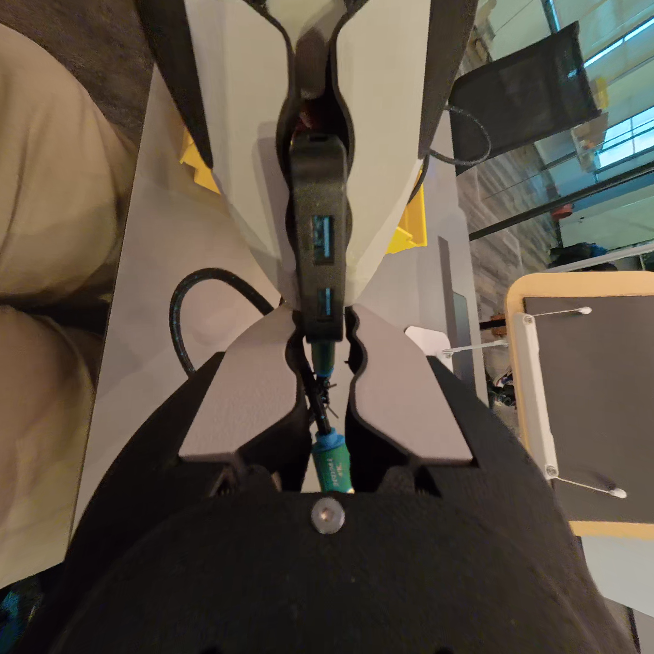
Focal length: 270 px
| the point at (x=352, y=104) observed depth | 8.2 centimeters |
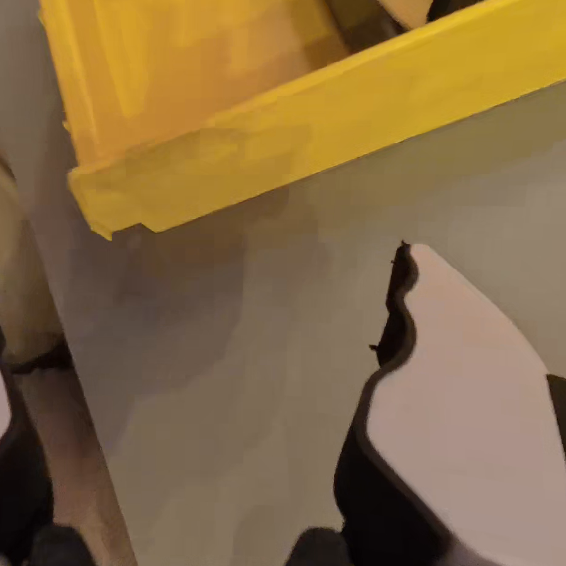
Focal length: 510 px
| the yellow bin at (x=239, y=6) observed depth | 30.5 centimeters |
